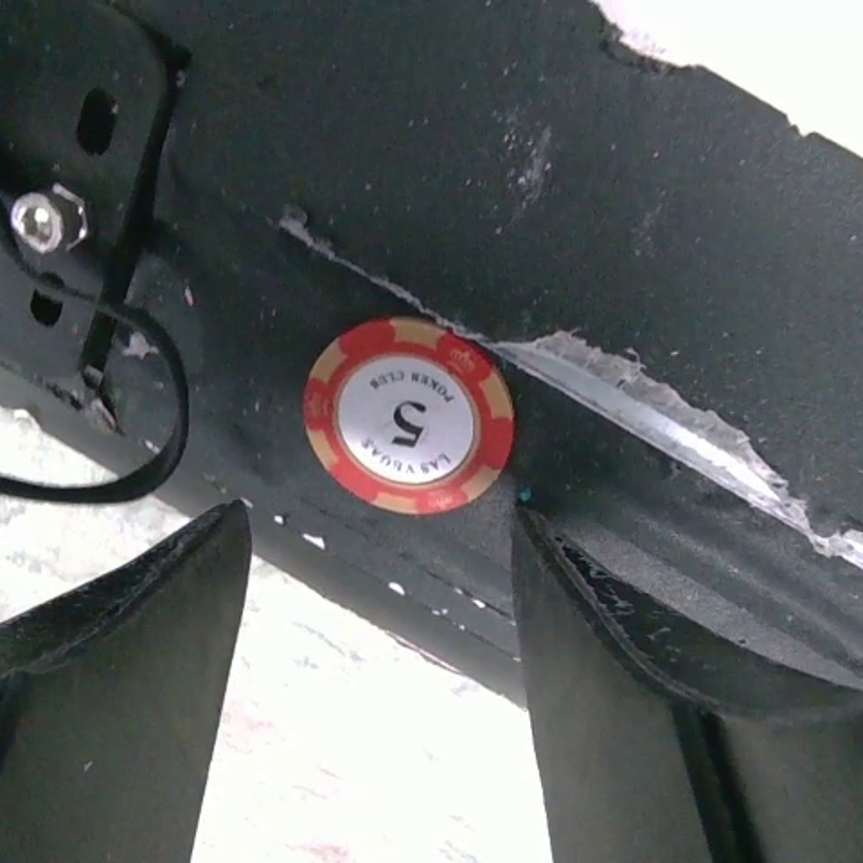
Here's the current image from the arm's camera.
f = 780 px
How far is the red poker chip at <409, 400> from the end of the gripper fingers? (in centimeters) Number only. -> 2.5
